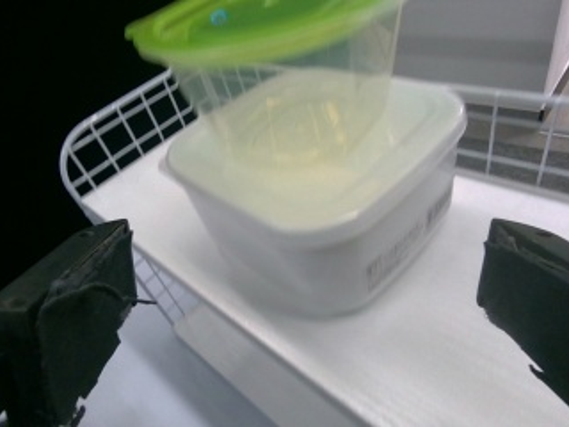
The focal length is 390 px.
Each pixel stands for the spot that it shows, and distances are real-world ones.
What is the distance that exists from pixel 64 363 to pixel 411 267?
0.159 m

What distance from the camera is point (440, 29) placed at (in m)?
1.506

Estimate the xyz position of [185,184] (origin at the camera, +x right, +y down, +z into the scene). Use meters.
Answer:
(-0.047, -0.014, 0.182)

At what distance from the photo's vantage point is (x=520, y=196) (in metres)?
0.206

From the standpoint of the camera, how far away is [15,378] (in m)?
0.059

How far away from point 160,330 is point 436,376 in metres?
0.372

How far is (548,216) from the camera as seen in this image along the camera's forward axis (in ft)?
0.633

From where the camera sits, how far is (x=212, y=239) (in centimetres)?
23.1

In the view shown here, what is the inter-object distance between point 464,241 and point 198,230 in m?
0.155

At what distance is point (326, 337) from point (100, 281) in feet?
0.390

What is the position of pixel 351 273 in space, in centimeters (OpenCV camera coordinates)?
(2.6, 2.3, 15.2)

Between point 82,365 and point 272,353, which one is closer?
point 82,365

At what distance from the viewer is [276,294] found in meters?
0.196

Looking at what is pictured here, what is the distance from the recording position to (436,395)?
0.145 meters

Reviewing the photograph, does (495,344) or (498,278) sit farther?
(495,344)

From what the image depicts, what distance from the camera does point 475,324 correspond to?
16.2 centimetres

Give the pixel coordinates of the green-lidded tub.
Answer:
(288, 80)

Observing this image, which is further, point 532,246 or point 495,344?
point 495,344
